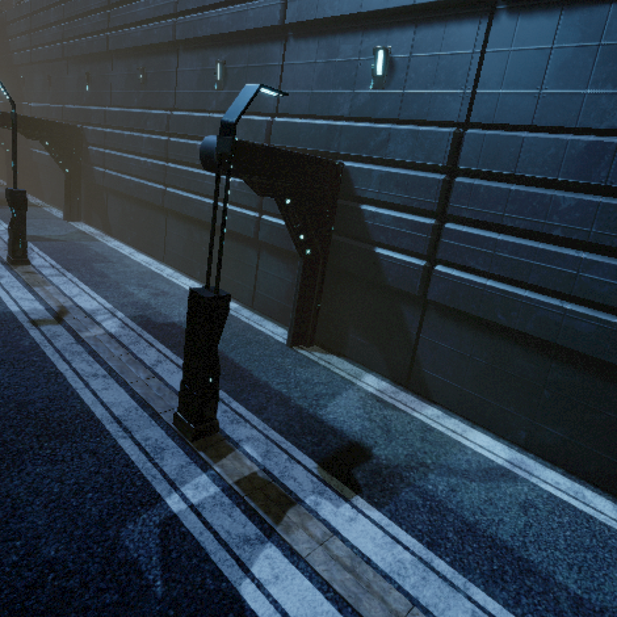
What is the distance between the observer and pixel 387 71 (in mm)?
9287

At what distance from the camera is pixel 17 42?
93.0 feet

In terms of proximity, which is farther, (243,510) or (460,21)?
(460,21)

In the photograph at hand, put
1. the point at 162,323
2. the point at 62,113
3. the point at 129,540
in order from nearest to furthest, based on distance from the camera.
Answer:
the point at 129,540 → the point at 162,323 → the point at 62,113

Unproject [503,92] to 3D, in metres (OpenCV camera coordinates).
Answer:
(3.75, -4.15, 7.58)

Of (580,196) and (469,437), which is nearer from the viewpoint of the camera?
(580,196)

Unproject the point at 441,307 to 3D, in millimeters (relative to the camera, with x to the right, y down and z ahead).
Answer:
(2961, -35, 9074)

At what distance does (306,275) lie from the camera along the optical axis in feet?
35.7

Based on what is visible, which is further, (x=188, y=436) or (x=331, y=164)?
(x=331, y=164)

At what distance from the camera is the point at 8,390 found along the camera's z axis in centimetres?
789

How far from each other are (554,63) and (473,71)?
60.0 inches

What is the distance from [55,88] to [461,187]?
26344 mm

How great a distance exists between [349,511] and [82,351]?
6860mm

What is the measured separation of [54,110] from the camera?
2464 centimetres

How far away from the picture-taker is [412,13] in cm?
868

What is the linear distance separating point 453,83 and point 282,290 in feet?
23.4

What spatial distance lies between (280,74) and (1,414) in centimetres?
1040

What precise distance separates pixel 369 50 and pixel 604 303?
7.56m

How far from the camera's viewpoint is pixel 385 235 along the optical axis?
9.64 m

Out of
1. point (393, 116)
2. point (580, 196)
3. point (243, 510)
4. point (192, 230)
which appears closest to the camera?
point (243, 510)

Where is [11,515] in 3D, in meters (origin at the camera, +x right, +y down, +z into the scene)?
(-3.54, 2.46, 5.48)

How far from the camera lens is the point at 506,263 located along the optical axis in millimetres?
7762

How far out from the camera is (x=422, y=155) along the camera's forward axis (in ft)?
28.6
